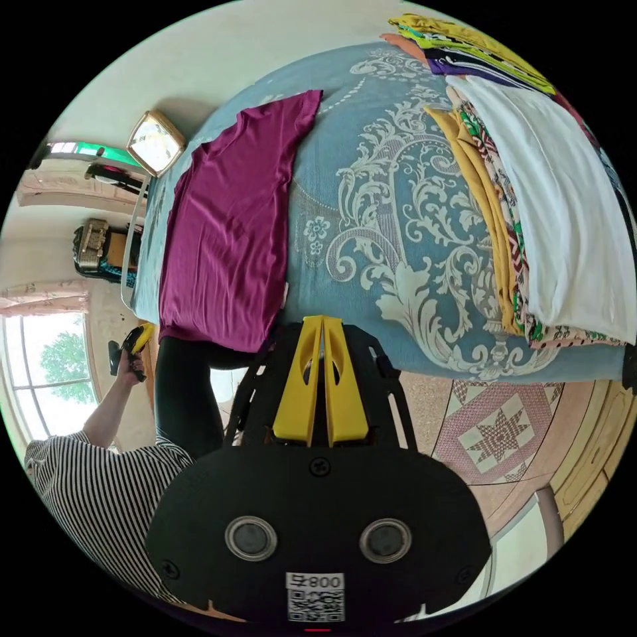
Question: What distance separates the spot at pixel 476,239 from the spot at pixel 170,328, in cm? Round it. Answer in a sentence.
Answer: The actual distance between the spot at pixel 476,239 and the spot at pixel 170,328 is close to 75 cm.

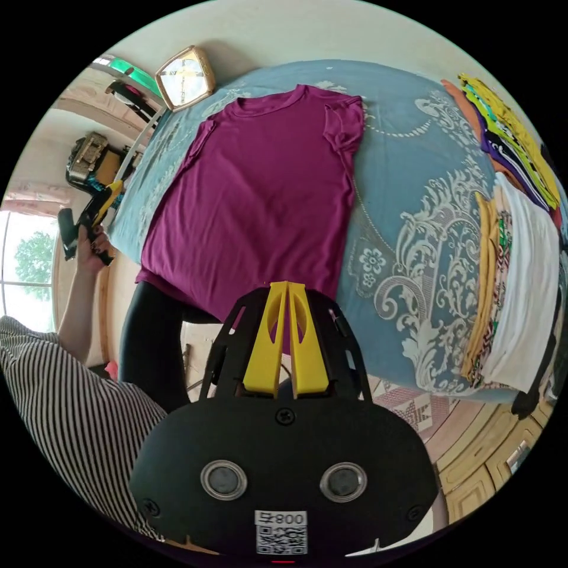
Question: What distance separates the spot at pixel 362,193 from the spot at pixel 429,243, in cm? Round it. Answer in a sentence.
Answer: The actual distance between the spot at pixel 362,193 and the spot at pixel 429,243 is close to 14 cm.

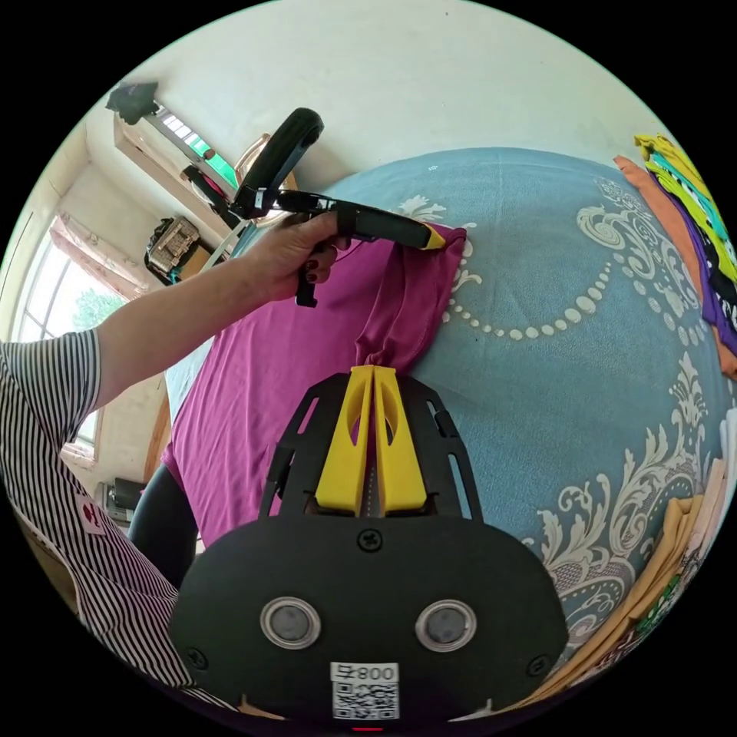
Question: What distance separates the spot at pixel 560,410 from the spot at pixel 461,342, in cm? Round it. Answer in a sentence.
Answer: The actual distance between the spot at pixel 560,410 and the spot at pixel 461,342 is close to 11 cm.

